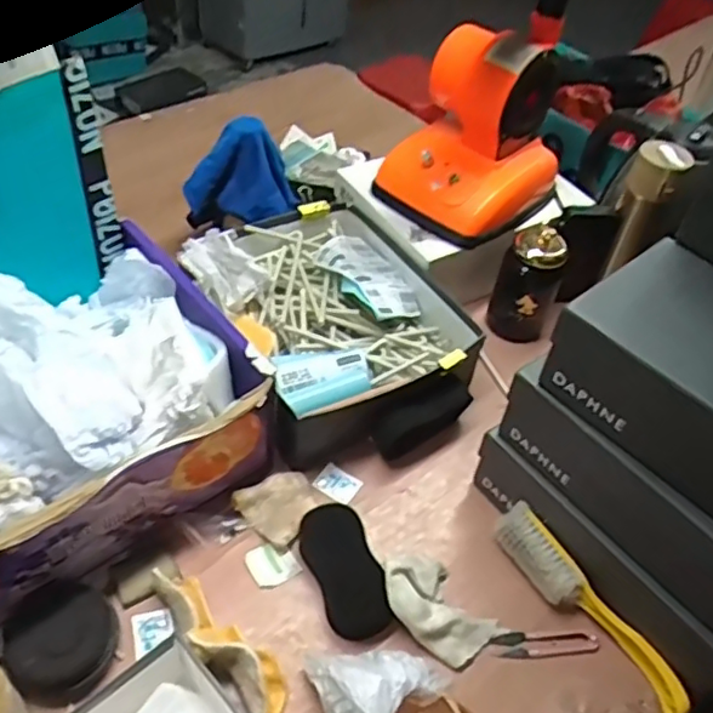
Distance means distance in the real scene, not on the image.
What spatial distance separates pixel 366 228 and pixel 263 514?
412 mm

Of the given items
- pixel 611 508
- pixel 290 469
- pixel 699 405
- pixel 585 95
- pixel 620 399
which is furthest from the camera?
pixel 585 95

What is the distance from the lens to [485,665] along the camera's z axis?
654 millimetres

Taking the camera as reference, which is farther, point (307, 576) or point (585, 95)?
point (585, 95)

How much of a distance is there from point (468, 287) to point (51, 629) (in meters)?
0.640

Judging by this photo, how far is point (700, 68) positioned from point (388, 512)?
0.916 metres

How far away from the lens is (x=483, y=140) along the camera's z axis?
0.867 meters

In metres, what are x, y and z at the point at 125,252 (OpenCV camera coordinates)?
(-0.255, -0.115, 0.786)

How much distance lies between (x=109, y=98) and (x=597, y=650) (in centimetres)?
233.5

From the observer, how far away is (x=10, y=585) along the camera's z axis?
60.5 cm

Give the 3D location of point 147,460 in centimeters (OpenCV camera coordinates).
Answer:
(-18.2, 9.0, 62.0)

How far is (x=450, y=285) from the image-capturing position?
994 millimetres

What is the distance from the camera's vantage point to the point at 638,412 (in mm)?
560

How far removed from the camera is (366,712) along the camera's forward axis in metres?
0.573

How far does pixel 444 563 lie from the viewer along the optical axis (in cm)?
73.5

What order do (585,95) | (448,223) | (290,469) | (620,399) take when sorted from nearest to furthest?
(620,399)
(290,469)
(448,223)
(585,95)

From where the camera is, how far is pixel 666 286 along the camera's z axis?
0.613m

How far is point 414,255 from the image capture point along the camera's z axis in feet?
2.901

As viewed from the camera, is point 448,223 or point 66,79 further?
point 448,223

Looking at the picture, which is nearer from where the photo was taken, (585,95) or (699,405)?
(699,405)

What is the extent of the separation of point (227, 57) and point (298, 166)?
186.4 centimetres

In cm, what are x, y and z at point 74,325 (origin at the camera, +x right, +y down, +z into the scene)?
(-27.9, -3.1, 70.2)

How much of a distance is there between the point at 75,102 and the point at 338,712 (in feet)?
1.965
